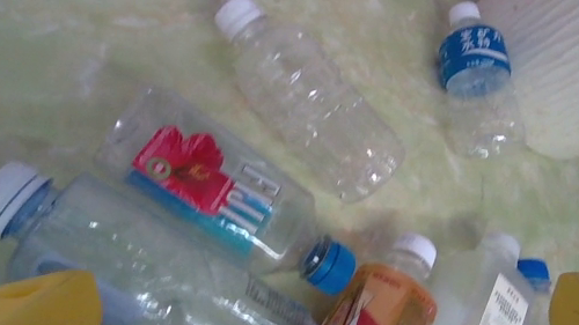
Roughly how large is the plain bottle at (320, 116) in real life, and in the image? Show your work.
True size ≈ 16.1 cm
Opposite edges: (224, 4), (379, 185)
Apparent size = √((379 - 224)² + (185 - 4)²) = 238 px
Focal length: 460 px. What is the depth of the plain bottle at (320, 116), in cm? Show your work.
Distance = focal length · true size / apparent size = 460 · 16.1 / 238 = 31.1 cm
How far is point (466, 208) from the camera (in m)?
0.411
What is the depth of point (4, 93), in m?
0.254
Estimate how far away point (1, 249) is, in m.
0.226
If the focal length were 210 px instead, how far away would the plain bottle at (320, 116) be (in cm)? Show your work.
Distance = focal length · true size / apparent size = 210 · 16.1 / 238 = 14.2 cm
